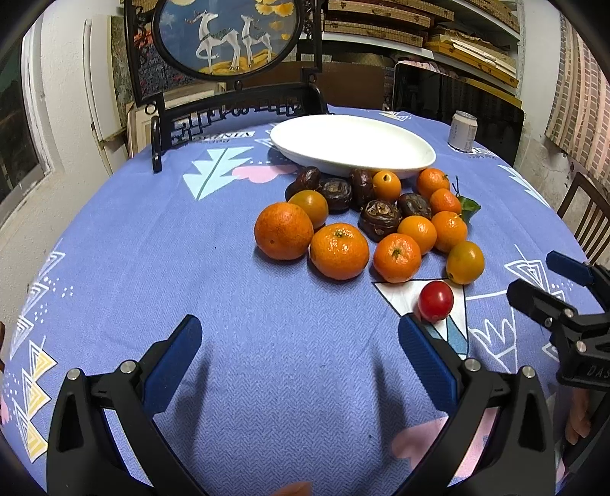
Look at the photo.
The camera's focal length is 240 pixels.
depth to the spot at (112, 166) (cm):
100.3
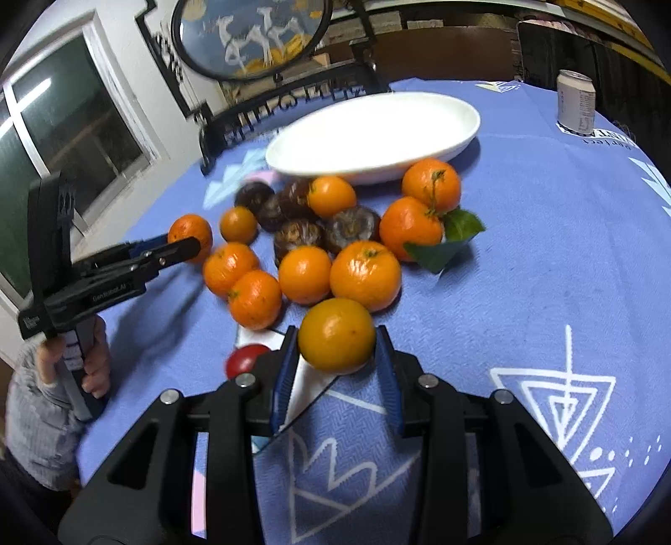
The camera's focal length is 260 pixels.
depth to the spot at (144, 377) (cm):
16.4
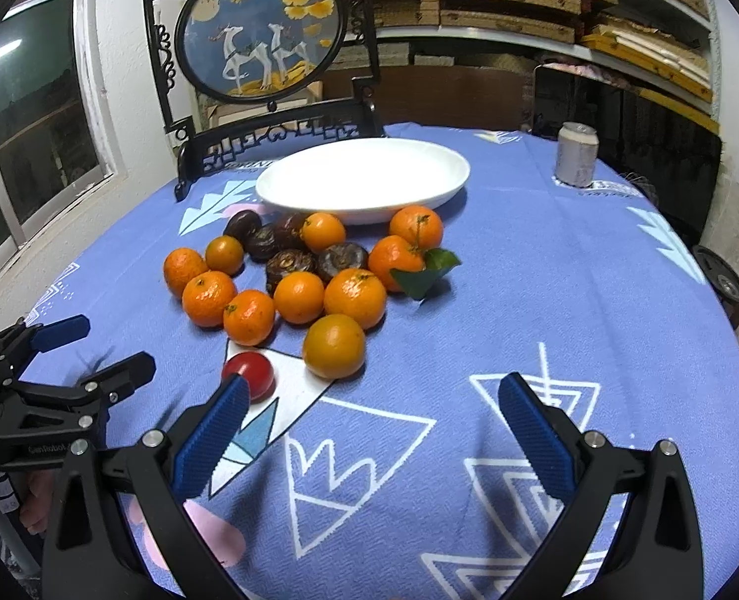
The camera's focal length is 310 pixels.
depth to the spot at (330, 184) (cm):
37.3
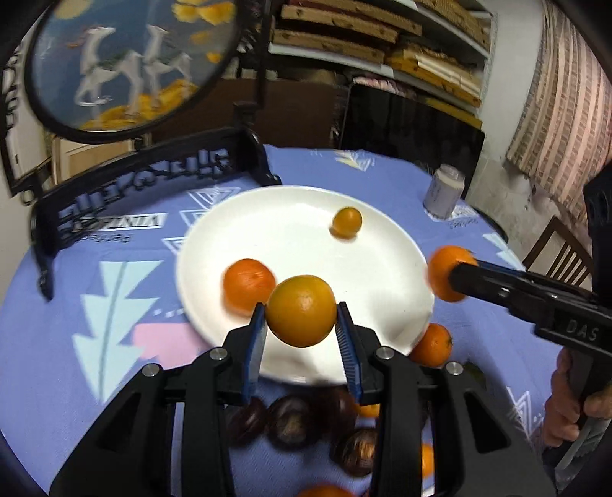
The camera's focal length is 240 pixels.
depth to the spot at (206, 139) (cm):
29.7
